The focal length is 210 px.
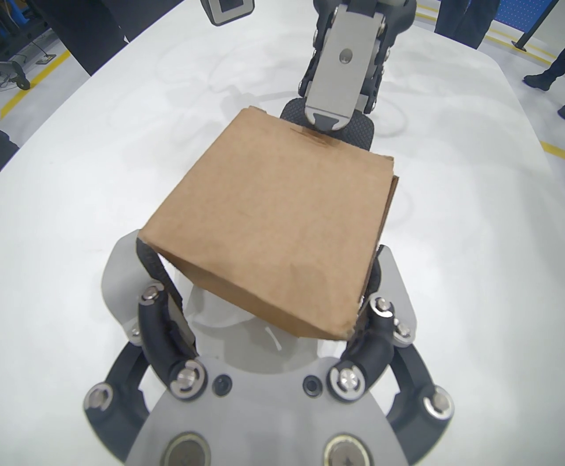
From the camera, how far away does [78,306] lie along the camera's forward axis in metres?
0.131

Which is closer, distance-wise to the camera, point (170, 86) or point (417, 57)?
point (170, 86)

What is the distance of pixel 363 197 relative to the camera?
0.094 metres

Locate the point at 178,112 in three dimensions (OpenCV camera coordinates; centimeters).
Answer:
(-9.4, -12.8, 21.3)

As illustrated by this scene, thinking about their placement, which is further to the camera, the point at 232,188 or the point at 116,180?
the point at 116,180

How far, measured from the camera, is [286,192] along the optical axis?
0.090 m

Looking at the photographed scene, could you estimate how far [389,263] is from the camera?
0.340ft

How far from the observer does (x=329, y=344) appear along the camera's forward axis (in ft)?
0.444

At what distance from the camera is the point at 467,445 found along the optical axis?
0.114m

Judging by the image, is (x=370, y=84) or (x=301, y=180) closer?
(x=301, y=180)

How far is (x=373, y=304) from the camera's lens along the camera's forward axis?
0.082 m

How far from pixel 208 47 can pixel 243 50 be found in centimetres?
4.7

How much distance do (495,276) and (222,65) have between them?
0.361 meters

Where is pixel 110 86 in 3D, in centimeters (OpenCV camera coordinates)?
(-18.1, -17.0, 22.5)

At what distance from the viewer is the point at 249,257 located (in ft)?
0.246

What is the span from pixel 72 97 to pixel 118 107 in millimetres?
63

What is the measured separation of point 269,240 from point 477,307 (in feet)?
0.606

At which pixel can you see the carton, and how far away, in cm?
(273,230), 8.1 cm
